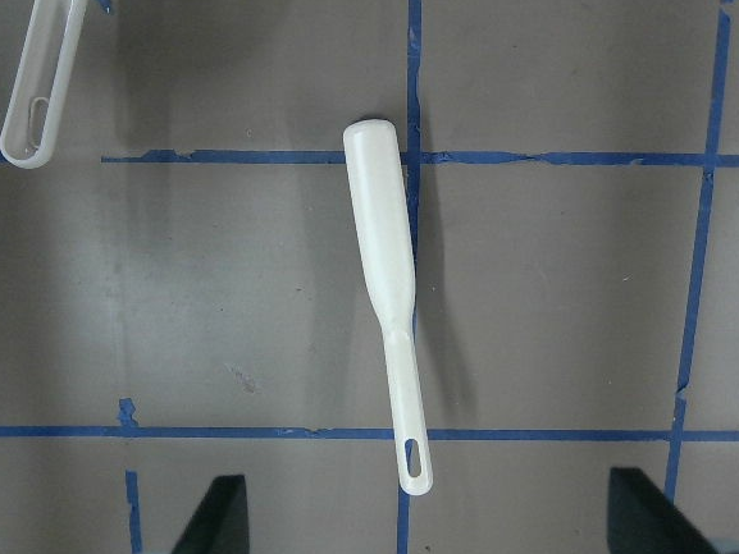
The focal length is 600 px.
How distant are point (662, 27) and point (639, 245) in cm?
16.9

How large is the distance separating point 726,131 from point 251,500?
1.665ft

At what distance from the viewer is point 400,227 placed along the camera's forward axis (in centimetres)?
44.2

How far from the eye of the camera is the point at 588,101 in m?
0.462

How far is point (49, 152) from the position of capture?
1.269 ft

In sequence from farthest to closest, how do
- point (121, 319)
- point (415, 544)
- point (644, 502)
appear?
1. point (415, 544)
2. point (121, 319)
3. point (644, 502)

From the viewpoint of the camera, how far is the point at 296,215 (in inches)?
19.16

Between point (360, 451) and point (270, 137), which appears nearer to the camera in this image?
point (270, 137)

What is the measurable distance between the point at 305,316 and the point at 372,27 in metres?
0.237

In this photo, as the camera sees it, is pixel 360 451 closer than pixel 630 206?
No

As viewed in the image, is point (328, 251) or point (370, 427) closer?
point (328, 251)

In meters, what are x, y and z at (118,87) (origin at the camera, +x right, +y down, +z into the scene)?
(-0.196, -0.148, 0.467)

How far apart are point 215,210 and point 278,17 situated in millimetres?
158

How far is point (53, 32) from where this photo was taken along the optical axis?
409 mm

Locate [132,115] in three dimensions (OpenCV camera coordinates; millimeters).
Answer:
(-187, -127, 471)

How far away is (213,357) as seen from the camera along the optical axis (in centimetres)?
51.3

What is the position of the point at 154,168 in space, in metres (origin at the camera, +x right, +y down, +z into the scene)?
(-0.172, -0.087, 0.480)

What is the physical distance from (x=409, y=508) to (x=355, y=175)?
304 mm

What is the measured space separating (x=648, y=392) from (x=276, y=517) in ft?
1.142

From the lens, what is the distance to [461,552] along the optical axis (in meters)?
0.547

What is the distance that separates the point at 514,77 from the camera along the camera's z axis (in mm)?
459

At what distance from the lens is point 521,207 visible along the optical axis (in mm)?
481

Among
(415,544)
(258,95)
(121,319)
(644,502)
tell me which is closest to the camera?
(644,502)
